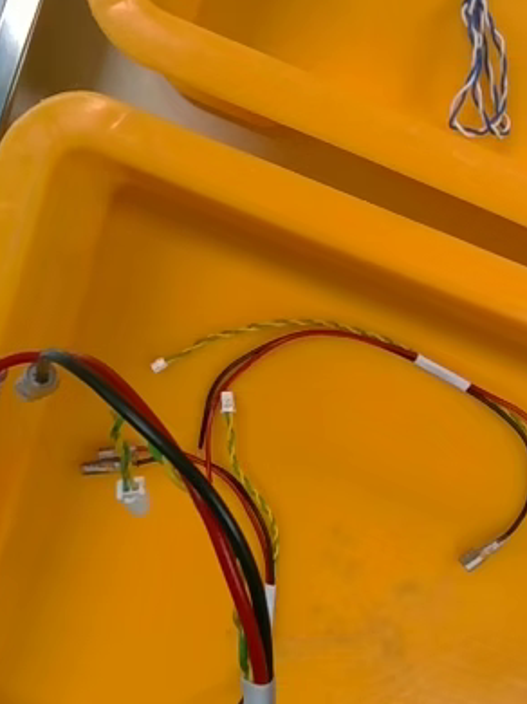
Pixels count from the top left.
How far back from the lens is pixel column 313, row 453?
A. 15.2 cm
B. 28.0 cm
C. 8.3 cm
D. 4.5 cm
B
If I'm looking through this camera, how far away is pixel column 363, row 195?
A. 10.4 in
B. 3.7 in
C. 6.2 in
A
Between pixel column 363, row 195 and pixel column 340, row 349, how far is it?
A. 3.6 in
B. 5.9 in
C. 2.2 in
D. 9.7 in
C
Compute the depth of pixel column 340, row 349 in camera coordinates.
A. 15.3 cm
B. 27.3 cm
B
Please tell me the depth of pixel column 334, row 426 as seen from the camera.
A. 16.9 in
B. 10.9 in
B
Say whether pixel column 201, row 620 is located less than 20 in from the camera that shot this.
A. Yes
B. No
A
